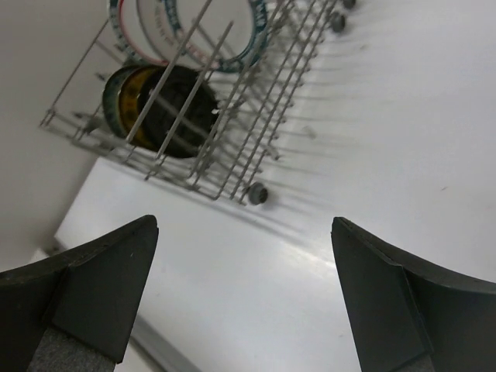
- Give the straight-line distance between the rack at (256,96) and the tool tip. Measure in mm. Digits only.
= 431
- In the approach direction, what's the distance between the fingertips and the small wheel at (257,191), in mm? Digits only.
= 194
